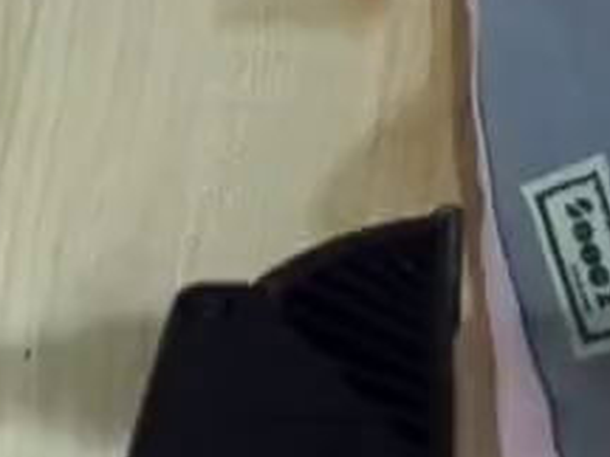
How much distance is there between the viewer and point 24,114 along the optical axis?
0.277m

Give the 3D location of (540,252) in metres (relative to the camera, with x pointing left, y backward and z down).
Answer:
(-0.051, -0.217, 0.005)

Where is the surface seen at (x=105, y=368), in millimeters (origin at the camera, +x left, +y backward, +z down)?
(47, -263, 34)

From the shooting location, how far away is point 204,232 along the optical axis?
269mm

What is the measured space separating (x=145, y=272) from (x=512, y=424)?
0.099 m

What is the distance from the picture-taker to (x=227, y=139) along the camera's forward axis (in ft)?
0.901

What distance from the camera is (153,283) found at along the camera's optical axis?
0.267m

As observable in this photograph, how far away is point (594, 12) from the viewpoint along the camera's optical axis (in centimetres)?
19.7

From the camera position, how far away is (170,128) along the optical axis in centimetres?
27.6

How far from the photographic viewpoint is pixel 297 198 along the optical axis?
0.271 metres

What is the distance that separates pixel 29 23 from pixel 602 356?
172 millimetres

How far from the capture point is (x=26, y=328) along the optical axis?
0.872 feet

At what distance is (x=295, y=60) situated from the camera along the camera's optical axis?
0.279 metres

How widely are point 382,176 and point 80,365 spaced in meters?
0.088

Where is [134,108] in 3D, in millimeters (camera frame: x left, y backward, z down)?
(44, -277, -31)
